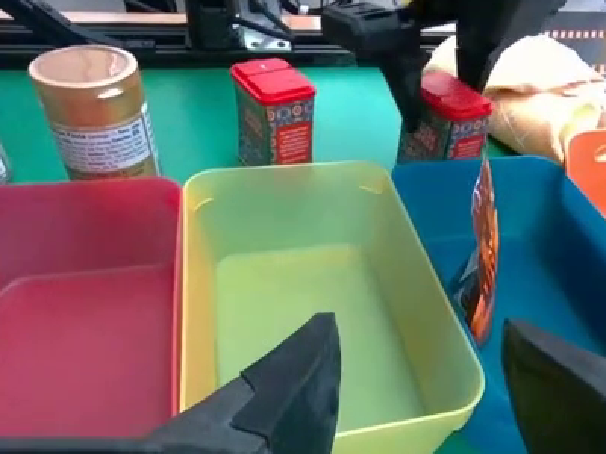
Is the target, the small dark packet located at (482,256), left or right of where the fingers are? right
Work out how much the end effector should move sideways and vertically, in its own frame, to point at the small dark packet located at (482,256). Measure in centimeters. right by 4 centimetres and down by 3 centimetres
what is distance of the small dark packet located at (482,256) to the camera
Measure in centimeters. 23 centimetres
